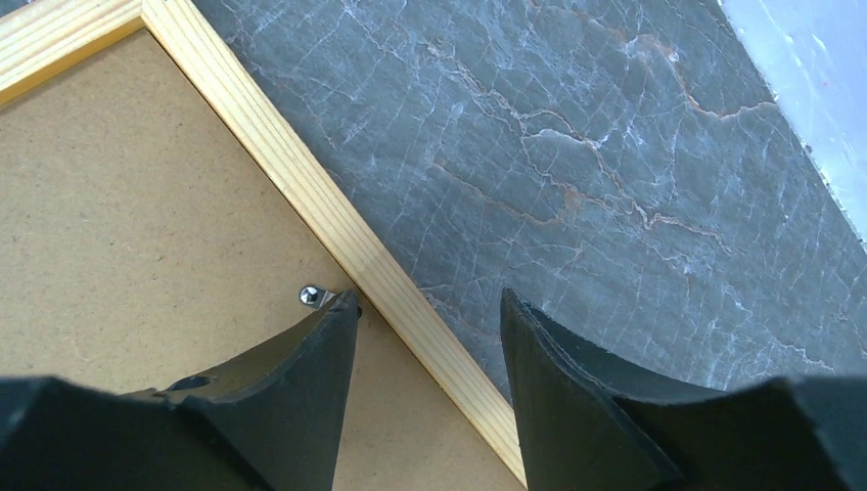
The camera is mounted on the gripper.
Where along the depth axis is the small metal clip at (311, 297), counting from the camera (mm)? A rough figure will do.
153 millimeters
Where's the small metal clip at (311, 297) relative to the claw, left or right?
left
